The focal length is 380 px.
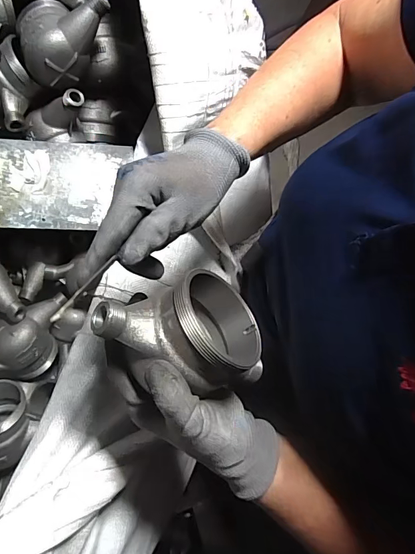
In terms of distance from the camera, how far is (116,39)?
1.572 ft

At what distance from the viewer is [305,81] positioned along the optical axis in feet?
1.078

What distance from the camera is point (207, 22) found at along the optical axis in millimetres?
421

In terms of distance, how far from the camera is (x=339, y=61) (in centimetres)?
33.5

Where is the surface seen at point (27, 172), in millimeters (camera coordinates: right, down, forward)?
(-242, -142, 470)

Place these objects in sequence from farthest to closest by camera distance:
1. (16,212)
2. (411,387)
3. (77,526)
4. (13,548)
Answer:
(16,212) > (77,526) > (13,548) > (411,387)

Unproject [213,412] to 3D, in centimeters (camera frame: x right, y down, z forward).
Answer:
(0.0, 9.3, 28.7)

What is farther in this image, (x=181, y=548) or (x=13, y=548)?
(x=181, y=548)

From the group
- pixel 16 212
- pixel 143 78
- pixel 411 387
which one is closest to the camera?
pixel 411 387

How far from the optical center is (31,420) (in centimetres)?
46.2

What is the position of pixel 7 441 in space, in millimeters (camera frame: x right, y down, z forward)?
(-234, 188, 432)

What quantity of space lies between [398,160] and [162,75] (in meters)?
0.293

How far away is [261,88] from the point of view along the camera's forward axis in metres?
0.319

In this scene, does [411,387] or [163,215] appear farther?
[163,215]

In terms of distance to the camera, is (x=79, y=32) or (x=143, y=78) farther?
(x=143, y=78)

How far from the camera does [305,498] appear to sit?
1.043ft

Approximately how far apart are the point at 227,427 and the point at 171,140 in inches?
12.84

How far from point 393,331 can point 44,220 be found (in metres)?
0.414

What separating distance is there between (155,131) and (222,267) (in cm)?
21.2

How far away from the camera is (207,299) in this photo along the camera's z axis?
32.3 centimetres

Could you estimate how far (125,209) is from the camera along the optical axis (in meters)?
0.249

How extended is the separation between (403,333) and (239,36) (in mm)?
504

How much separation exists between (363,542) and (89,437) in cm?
24.8
